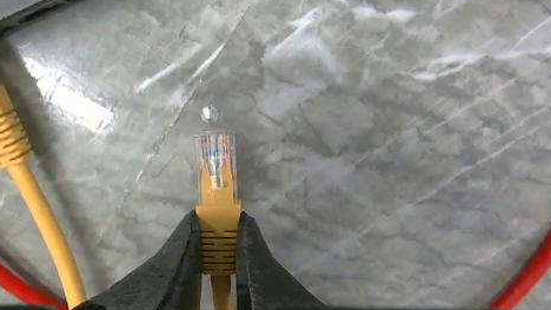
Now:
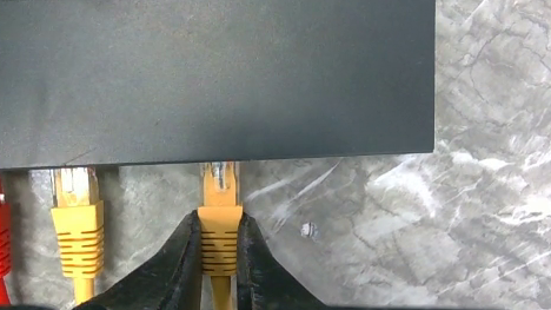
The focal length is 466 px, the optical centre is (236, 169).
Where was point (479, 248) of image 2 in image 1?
[394, 109]
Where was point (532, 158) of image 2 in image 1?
[444, 3]
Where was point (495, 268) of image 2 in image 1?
[413, 129]
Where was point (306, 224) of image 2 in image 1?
[206, 108]
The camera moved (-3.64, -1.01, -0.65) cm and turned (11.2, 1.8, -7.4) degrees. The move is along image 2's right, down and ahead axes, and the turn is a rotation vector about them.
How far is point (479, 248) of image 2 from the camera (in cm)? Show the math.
Same point in image 1: (394, 109)
Lens distortion: small
Corrected for the turn = (394, 109) rotated by (-11.2, -1.8, 7.4) degrees = (378, 220)
Parallax in x = 378 − 479 = -101 px
Pixels from centre = 378 − 236 = 142 px
Depth = (focal length × move right − pixels from centre × move ahead) ÷ parallax = (466 × (-3.64) − 142 × (-0.65)) ÷ (-101) = (-1696.24 − (-92.3)) ÷ (-101) = -1603.94 ÷ (-101) = 15.9 cm
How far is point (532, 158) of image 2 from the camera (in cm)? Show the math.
Same point in image 1: (444, 3)
Lens distortion: small
Corrected for the turn = (444, 3) rotated by (-11.2, -1.8, 7.4) degrees = (431, 127)
Parallax in x = 431 − 532 = -101 px
Pixels from centre = 431 − 236 = 195 px
Depth = (focal length × move right − pixels from centre × move ahead) ÷ parallax = (466 × (-3.64) − 195 × (-0.65)) ÷ (-101) = (-1696.24 − (-126.75)) ÷ (-101) = -1569.49 ÷ (-101) = 15.5 cm
